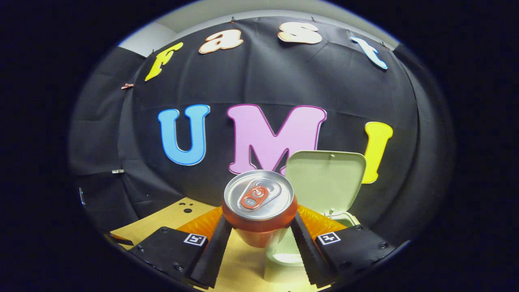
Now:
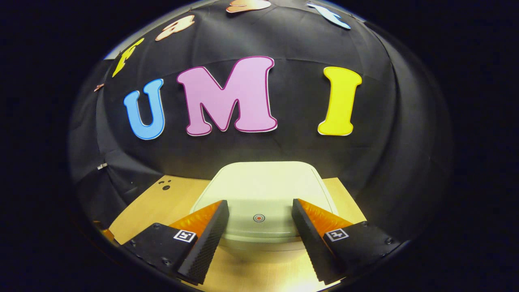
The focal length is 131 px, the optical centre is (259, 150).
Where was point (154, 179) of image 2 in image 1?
[174, 199]
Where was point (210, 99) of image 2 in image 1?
[261, 143]
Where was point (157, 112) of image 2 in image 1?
[198, 140]
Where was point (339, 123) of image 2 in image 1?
[368, 173]
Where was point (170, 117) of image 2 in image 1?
[212, 150]
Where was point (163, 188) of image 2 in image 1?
[184, 210]
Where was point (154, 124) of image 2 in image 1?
[192, 152]
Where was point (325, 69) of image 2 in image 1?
[366, 124]
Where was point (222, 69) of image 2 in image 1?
[277, 114]
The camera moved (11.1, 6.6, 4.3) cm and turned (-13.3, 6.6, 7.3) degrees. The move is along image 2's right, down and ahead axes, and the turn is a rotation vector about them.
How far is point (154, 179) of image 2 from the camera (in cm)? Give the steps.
Match in image 1: (174, 199)
Lens distortion: too large to triangulate
Depth ≈ 69.4 cm
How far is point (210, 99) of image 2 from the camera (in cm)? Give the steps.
Match in image 1: (261, 143)
Lens distortion: too large to triangulate
Depth ≈ 39.3 cm
